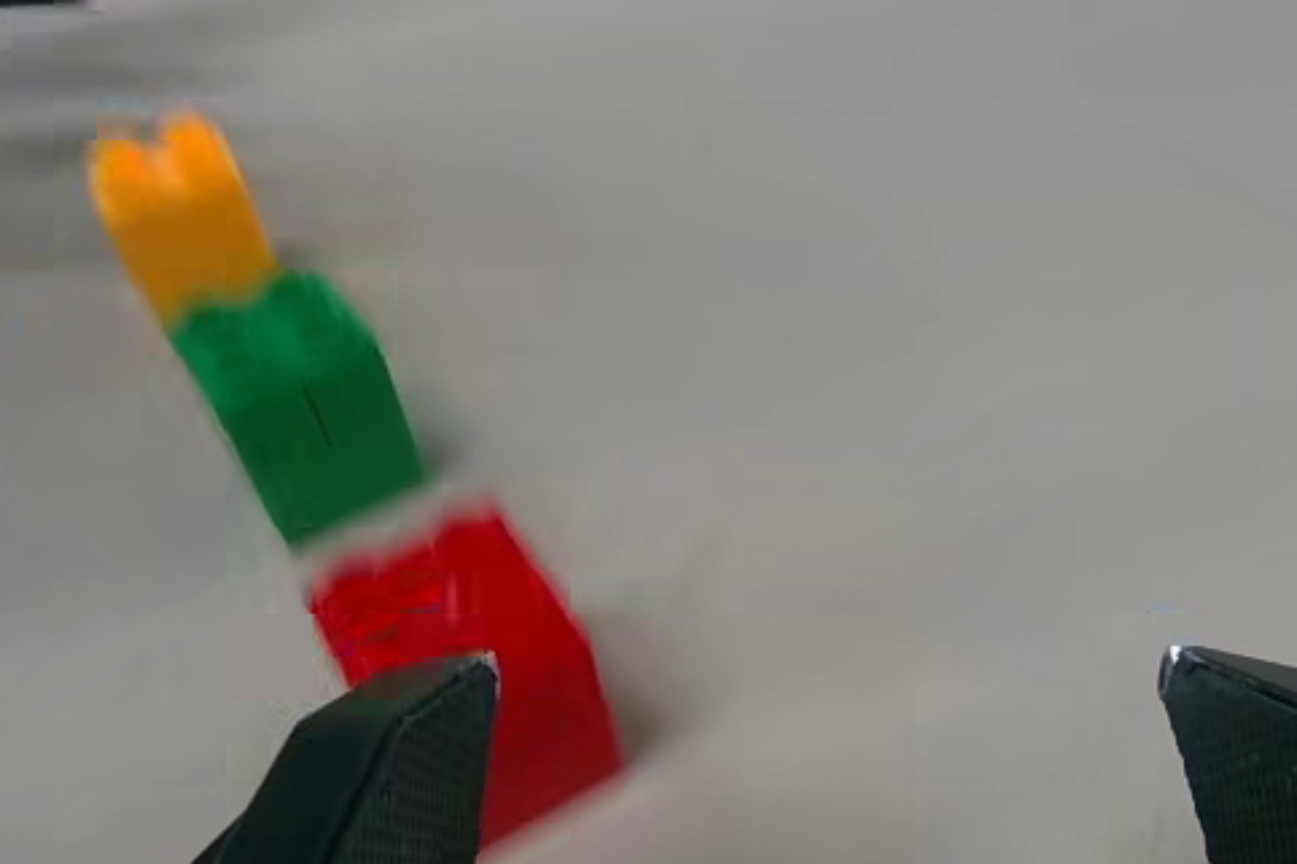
What width must the gripper clear to close on the green cube seen at (291, 375) in cm? -> 2.8 cm
In the real world, how long is the green cube seen at (291, 375) in cm? -> 4.1 cm
From the camera, how far is the green cube seen at (291, 375) in cm? -> 17.8 cm
